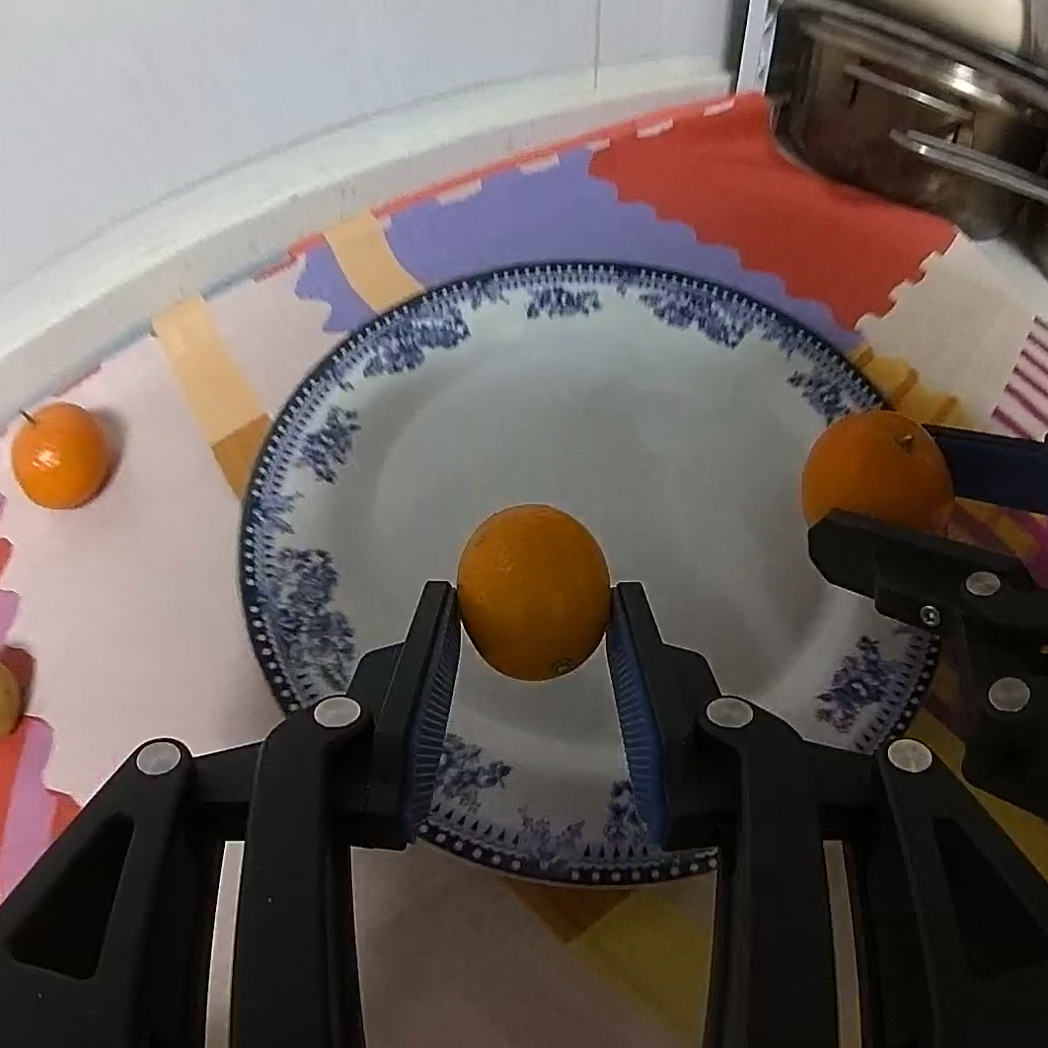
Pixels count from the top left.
> What's the actual width across the small orange at pixel [530, 569] in centimetres? Round it. Say it as you would aloud.
three centimetres
> Which is farther from the spot the photo was taken from, the small orange at pixel [530, 569] or the blue-patterned plate?
the blue-patterned plate
> What's the distance from my viewpoint to the smooth orange at pixel [58, 449] in centimetres? Round it. Say it as you would aloud.
sixteen centimetres
> need distance the smooth orange at pixel [58, 449] to the small orange at pixel [530, 569]
Measure in centimetres. Round it. Say it as you would aloud.
eighteen centimetres
